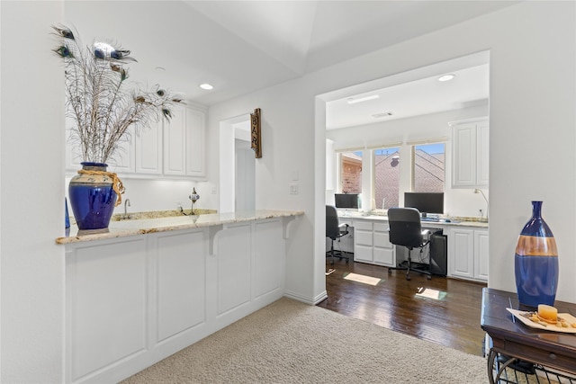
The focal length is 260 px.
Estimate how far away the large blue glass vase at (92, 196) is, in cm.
150.6
